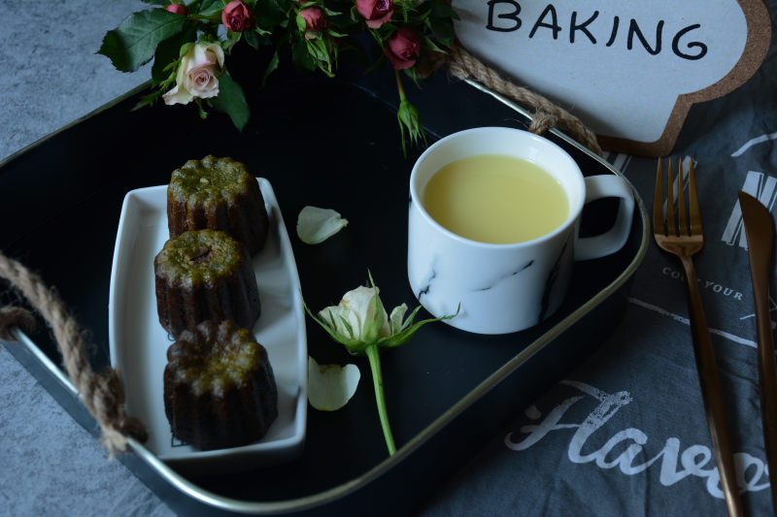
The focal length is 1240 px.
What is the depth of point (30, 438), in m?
0.629
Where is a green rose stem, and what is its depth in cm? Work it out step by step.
Pixel: (370, 336)
Edges: (356, 287), (395, 452)
Span in the image = sqrt((395 - 356)^2 + (452 - 287)^2) = 170 px
Physical span ≈ 8.2 cm
Depth = focal length * physical span / span in the image = 1240 * 8.2 / 170 = 59.8 cm
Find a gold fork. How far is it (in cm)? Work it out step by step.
Pixel: (688, 246)
Edges: (670, 159), (734, 514)
Span in the image = sqrt((734 - 670)^2 + (514 - 159)^2) = 361 px
Physical span ≈ 18.4 cm
Depth = focal length * physical span / span in the image = 1240 * 18.4 / 361 = 63.2 cm
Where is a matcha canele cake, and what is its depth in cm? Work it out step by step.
Pixel: (219, 387)
Edges: (209, 321), (227, 446)
Span in the image = sqrt((227 - 209)^2 + (446 - 321)^2) = 126 px
Physical span ≈ 5.7 cm
Depth = focal length * physical span / span in the image = 1240 * 5.7 / 126 = 56.1 cm
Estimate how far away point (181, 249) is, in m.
0.602
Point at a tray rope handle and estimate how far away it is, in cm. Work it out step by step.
Pixel: (512, 92)
Edges: (430, 53), (601, 150)
Span in the image = sqrt((601 - 430)^2 + (150 - 53)^2) = 197 px
Physical span ≈ 11.0 cm
Depth = focal length * physical span / span in the image = 1240 * 11.0 / 197 = 69.2 cm
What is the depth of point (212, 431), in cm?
55.3
